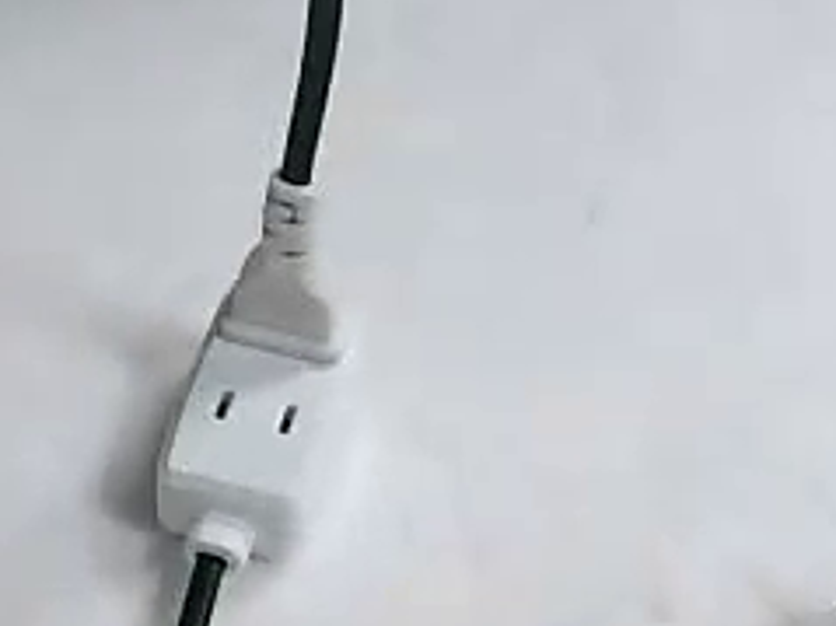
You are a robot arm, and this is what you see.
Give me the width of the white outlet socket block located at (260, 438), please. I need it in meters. 0.033 meters.
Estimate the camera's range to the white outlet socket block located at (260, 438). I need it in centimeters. 27.7 centimeters.
